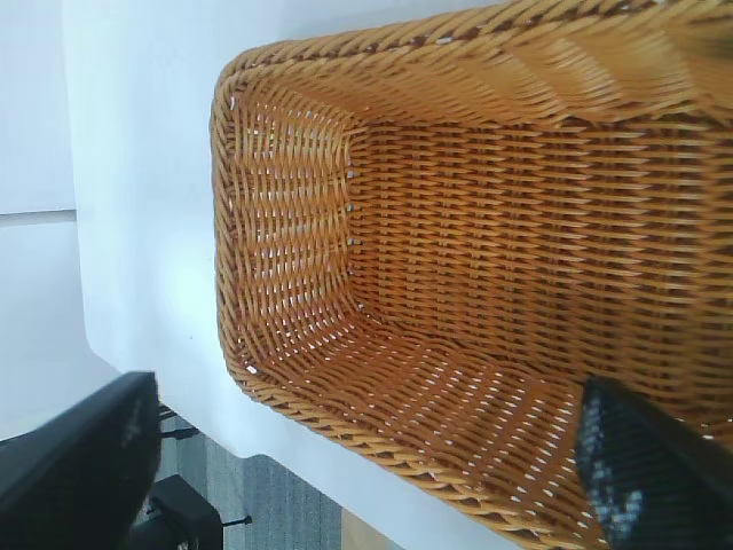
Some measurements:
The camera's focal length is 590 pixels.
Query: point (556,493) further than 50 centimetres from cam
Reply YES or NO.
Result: NO.
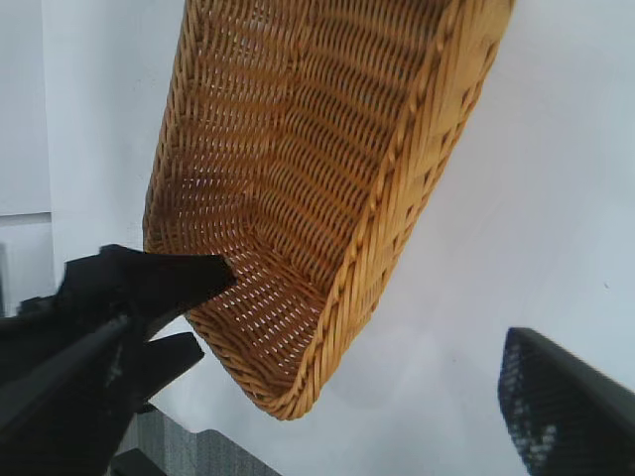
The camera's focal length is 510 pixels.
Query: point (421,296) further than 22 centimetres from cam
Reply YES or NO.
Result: YES.
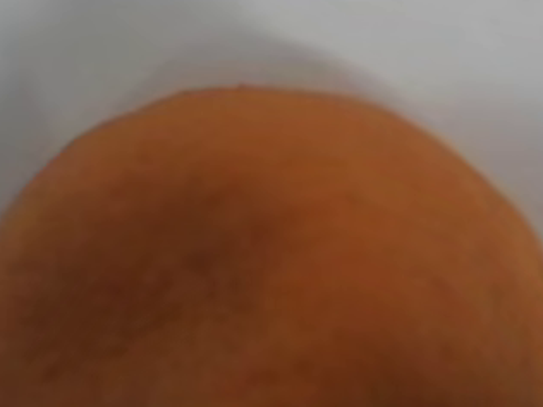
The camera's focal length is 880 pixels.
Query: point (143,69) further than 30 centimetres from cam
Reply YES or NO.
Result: NO.
